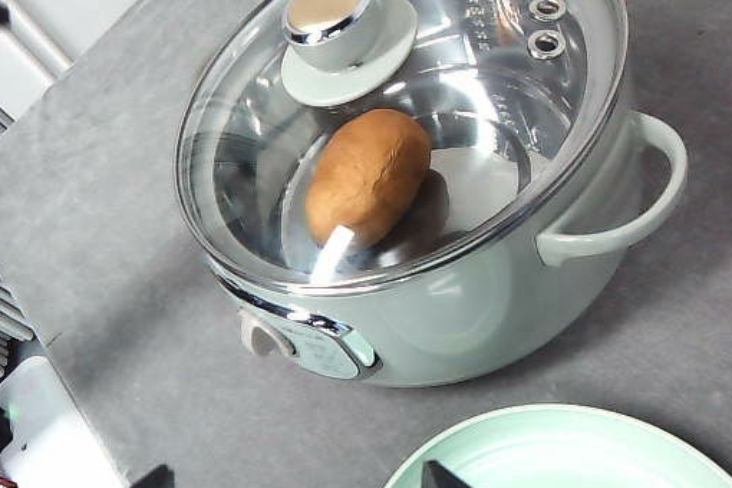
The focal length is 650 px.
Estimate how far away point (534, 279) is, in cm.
29.8
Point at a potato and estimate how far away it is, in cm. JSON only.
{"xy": [373, 165], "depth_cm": 36.4}
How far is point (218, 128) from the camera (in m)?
0.400
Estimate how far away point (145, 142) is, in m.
0.640
